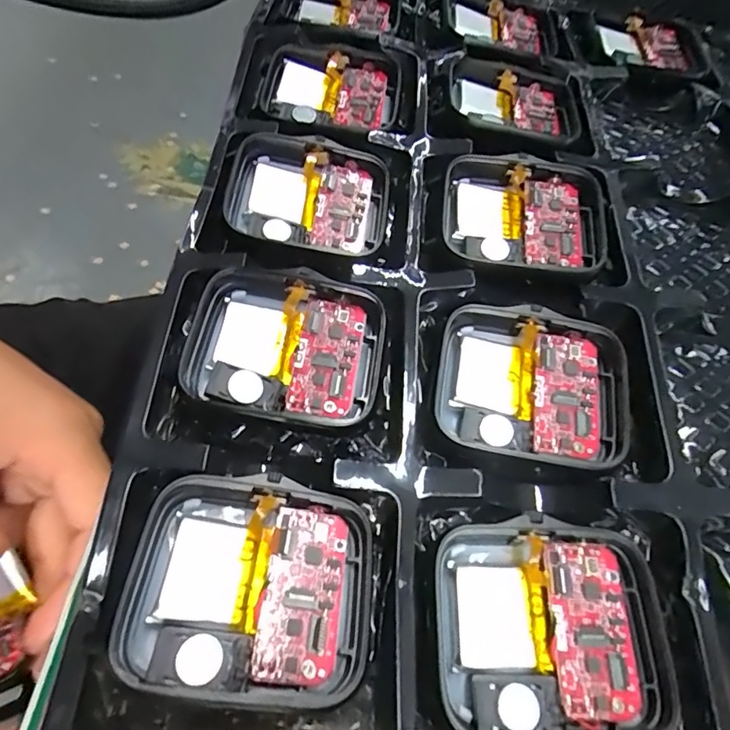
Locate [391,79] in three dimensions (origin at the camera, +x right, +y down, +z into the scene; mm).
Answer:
(9, -93, 164)

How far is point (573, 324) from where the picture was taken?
0.399 ft

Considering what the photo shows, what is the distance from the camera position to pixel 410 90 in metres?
0.16

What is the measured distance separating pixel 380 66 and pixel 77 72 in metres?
1.27

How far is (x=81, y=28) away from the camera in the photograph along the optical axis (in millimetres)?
1077

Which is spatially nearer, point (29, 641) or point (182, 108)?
point (29, 641)

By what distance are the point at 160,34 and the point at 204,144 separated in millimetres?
215

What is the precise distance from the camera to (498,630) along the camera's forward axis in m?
0.10

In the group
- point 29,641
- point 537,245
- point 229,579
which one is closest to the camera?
point 229,579

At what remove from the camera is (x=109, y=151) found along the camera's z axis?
1.06 meters

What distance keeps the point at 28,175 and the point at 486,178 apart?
117.3 cm

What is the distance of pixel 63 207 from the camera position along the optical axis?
1006 millimetres

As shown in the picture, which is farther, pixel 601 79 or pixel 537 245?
pixel 601 79

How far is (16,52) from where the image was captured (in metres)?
1.10

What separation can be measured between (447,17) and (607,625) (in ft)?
0.65

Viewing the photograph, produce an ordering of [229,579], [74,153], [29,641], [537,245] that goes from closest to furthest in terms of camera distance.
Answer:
[229,579], [537,245], [29,641], [74,153]

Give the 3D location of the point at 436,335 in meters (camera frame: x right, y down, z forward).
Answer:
(0.018, -0.007, 0.126)

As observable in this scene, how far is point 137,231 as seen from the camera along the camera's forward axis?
3.295ft

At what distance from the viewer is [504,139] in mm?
150

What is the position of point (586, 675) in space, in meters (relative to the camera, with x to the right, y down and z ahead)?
(0.041, 0.057, 0.093)

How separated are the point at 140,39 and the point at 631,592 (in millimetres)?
1306

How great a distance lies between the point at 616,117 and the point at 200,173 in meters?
1.06

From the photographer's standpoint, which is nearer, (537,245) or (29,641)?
(537,245)
